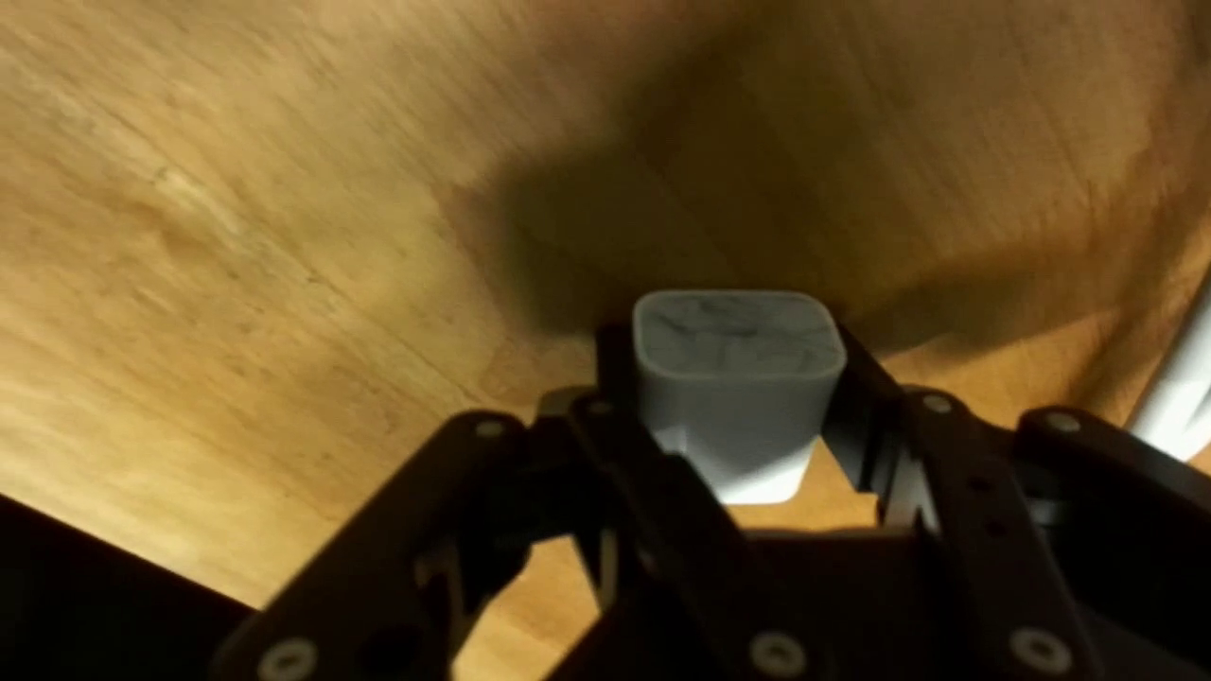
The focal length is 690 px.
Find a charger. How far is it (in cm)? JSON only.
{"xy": [741, 427], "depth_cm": 14.1}
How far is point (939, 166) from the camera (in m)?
0.132
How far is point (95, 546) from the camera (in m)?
0.244
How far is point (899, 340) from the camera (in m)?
0.161
